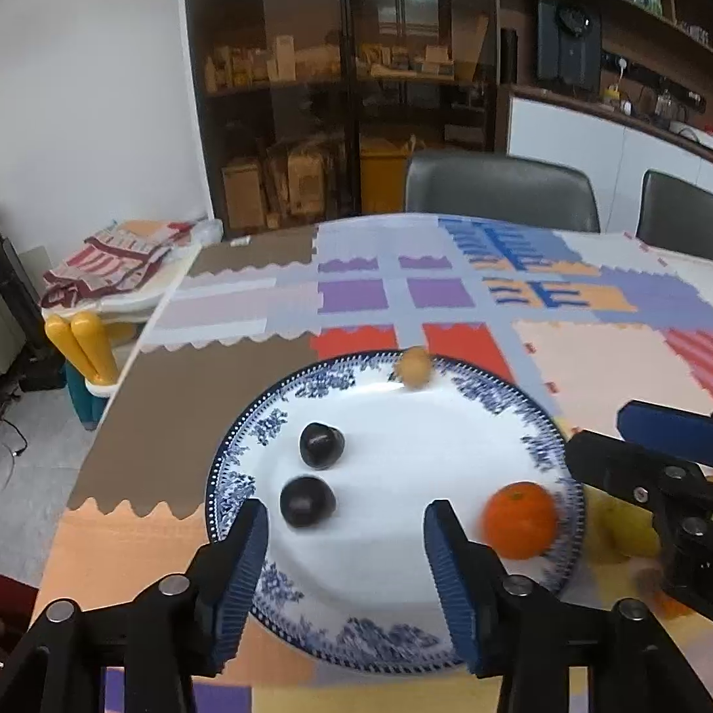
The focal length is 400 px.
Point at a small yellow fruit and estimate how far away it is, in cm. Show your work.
Position in the image: (414, 368)
Opposite edges: (414, 346), (414, 389)
Span in pixels = 389 - 346 = 43 px
Real span ≈ 3.1 cm
Depth = focal length · real span / span in pixels = 400 · 3.1 / 43 = 28.8 cm
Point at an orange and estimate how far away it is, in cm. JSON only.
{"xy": [521, 519], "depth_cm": 17.2}
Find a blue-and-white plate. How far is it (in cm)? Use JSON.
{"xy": [394, 584], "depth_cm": 18.5}
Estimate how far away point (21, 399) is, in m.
1.441
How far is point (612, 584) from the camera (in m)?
0.171
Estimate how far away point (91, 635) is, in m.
0.063
